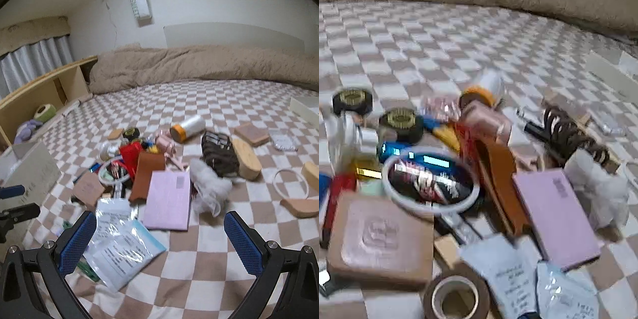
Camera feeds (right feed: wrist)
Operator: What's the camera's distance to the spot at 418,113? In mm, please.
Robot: 347
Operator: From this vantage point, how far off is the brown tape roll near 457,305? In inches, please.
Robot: 7.1
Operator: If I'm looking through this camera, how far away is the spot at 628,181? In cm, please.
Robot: 39.2
